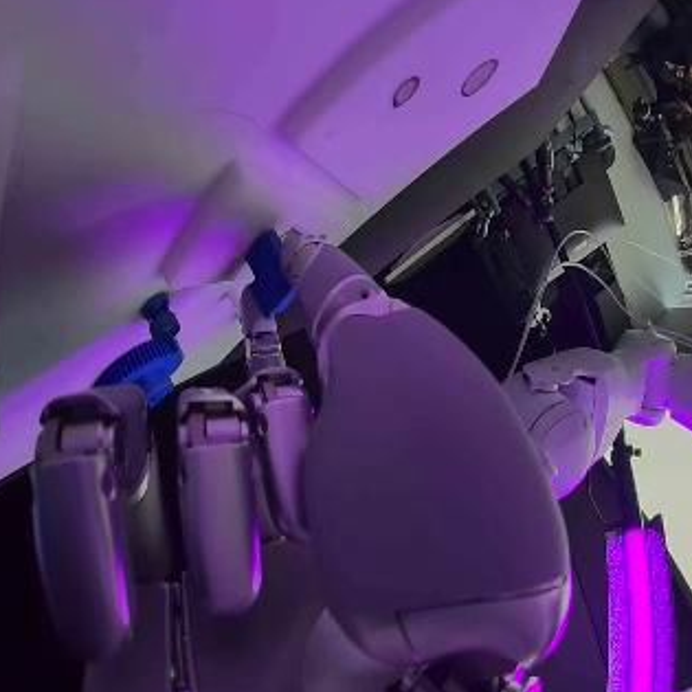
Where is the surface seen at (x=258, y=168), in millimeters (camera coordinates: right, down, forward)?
(-29, -48, 90)

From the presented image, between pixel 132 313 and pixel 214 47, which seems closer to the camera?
pixel 214 47

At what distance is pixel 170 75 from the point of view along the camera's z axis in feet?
0.15

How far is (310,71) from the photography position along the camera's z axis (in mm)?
73

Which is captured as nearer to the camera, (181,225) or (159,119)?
(159,119)

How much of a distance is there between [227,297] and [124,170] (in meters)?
0.12

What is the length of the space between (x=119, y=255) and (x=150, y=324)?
0.04m

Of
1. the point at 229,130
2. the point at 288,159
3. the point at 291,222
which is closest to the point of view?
the point at 229,130

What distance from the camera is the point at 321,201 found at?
143mm

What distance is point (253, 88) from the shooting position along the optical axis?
0.07 metres

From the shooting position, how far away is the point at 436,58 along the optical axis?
0.08 meters

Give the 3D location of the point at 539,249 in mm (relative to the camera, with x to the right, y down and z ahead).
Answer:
(917, -372, 1214)

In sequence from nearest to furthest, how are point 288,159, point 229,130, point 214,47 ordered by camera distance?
point 214,47
point 229,130
point 288,159

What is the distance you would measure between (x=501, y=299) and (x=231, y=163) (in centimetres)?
260.2

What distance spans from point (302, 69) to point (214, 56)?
2.8 centimetres

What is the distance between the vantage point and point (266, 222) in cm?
12.1

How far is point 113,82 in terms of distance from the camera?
3.9 cm

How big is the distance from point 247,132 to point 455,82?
0.298ft

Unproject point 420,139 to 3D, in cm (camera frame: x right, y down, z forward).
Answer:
(4.1, -8.9, 14.3)

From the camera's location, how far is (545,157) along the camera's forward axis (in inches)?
21.12

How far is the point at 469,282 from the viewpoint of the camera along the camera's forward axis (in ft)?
7.89

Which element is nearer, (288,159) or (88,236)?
(88,236)

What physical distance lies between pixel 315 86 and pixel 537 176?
0.76 meters
